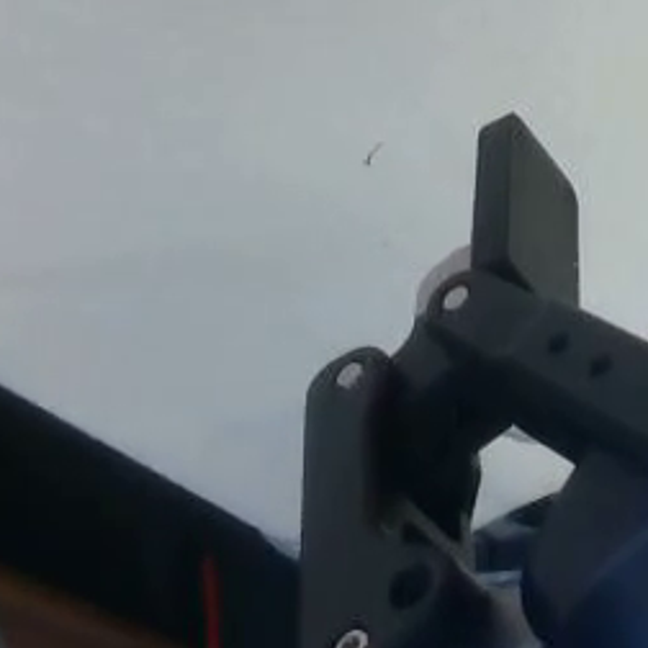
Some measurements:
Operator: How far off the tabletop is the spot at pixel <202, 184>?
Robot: 0.0 in
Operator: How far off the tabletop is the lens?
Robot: 14.4 in
